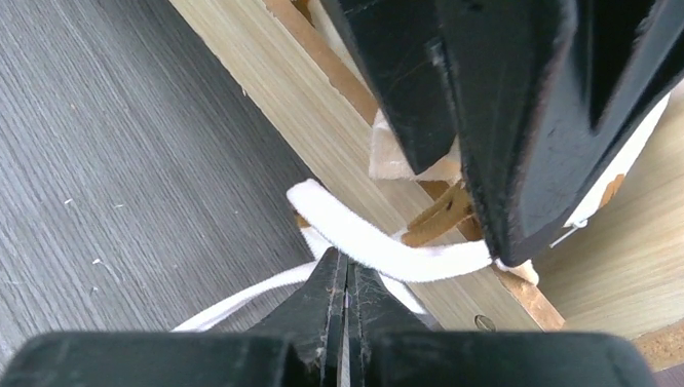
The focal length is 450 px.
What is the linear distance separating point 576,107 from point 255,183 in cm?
23.3

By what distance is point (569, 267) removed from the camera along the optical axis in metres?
0.205

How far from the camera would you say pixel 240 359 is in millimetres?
33

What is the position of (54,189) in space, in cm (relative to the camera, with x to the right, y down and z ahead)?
(-14.3, -0.2, 22.4)

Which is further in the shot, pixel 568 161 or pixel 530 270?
pixel 530 270

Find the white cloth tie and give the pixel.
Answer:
(400,259)

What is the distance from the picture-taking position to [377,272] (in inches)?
4.88

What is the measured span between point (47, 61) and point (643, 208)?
1.063 ft

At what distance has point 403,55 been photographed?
0.114 meters

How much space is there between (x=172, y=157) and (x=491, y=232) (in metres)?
0.215

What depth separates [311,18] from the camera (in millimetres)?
201

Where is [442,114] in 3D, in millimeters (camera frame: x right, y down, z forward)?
(29, -23, 130)

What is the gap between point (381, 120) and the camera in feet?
0.506

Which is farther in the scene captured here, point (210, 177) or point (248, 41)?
point (210, 177)

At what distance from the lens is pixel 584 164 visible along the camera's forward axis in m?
0.085

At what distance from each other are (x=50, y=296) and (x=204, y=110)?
0.467ft

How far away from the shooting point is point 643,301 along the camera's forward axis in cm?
14.3

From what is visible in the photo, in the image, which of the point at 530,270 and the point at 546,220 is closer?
the point at 546,220
